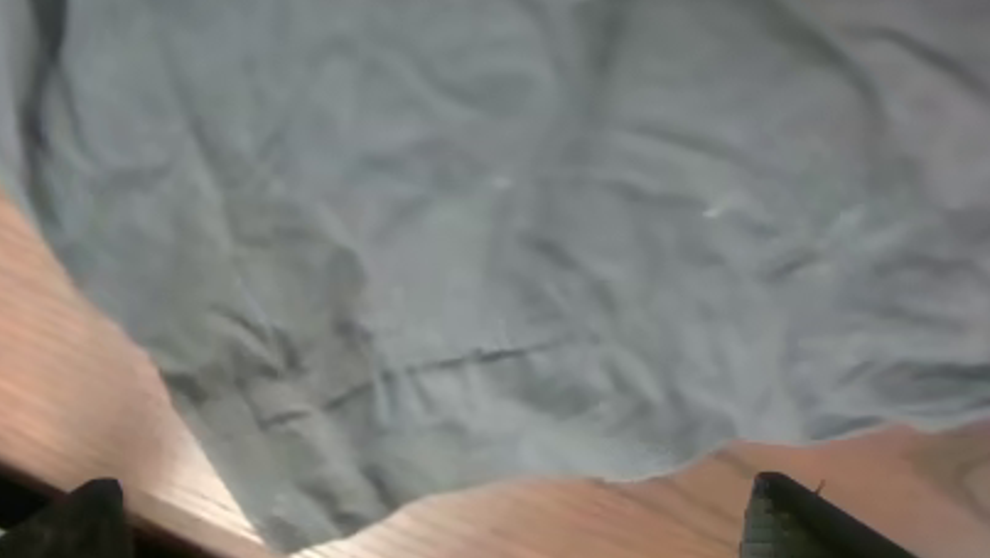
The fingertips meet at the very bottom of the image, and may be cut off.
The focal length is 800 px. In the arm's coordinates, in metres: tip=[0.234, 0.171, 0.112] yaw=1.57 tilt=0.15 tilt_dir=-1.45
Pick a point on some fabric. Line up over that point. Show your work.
Fabric: at (576, 141)
Spot straight below the gripper: (506, 180)
Gap right in the image ≈ 0.016 m
Gap up in the image ≈ 0.012 m
Image right, in the arm's axes = (cos(yaw), sin(yaw)) = (cos(1.57), sin(1.57)) = (0.001, 1.000)
Image up, in the arm's axes = (-sin(yaw), cos(yaw)) = (-1.000, 0.001)
Move = gap right × image right + gap up × image up = 0.016 × (0.001, 1.000) + 0.012 × (-1.000, 0.001) = (-0.012, 0.016) m
Goal = tip + move = (0.234, 0.171) + (-0.012, 0.016) = (0.222, 0.187) m
Distance to move = √((-0.012)² + 0.016²) = 0.02000 m
Lined up before the move (within 0.02 m)? 0.02000 ≥ 0.02, so no
